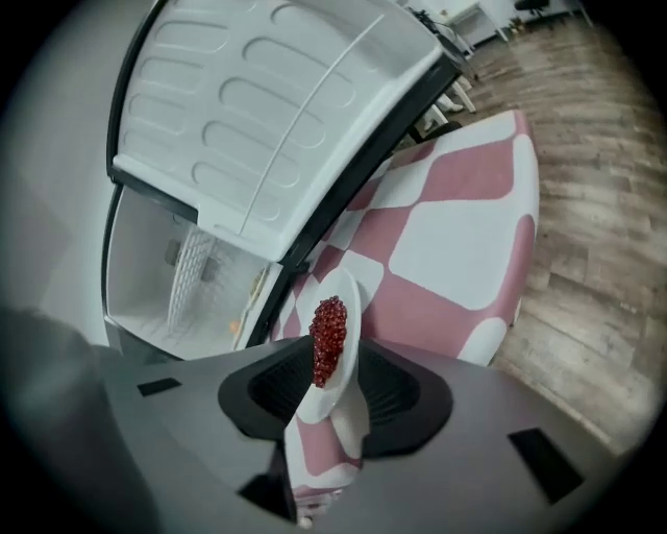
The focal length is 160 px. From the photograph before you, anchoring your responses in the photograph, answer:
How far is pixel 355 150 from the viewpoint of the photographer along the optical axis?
5.22 inches

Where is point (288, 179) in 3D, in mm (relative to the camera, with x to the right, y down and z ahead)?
(-63, -113, 196)

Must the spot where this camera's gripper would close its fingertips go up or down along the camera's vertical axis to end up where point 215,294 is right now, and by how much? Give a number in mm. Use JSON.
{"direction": "down", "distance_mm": 57}

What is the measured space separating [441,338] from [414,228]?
9.5 cm

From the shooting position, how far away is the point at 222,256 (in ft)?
1.488

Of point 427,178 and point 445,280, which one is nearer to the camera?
point 445,280

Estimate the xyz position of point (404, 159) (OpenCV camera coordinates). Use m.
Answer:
(0.101, -0.151, 0.194)

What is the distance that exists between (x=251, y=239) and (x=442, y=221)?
219 millimetres

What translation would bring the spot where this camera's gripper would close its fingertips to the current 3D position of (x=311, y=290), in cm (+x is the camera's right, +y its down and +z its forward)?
(-3.4, -0.6, 16.0)

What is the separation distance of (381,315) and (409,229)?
82 millimetres

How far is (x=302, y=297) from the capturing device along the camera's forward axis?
285mm

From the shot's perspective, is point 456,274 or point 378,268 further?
point 378,268

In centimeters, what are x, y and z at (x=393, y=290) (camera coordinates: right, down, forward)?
(4.9, 2.3, 12.6)

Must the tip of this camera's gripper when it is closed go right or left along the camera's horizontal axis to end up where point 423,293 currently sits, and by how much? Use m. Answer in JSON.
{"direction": "right", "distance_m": 0.069}

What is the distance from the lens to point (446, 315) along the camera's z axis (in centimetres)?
8.2

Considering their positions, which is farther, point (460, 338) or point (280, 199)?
point (280, 199)

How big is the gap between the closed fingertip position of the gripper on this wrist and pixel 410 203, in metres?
0.152

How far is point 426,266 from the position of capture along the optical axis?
109mm

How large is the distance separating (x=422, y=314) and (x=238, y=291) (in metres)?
0.568

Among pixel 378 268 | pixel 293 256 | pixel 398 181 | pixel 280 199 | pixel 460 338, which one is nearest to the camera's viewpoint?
pixel 460 338

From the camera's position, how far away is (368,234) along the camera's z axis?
0.636 feet

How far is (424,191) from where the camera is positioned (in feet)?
0.460

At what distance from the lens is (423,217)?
0.130 meters

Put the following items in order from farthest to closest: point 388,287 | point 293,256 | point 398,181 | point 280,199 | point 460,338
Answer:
point 293,256, point 280,199, point 398,181, point 388,287, point 460,338

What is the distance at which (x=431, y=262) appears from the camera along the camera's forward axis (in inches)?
4.17

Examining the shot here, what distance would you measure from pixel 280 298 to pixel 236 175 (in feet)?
0.933

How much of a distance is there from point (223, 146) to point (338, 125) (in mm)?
150
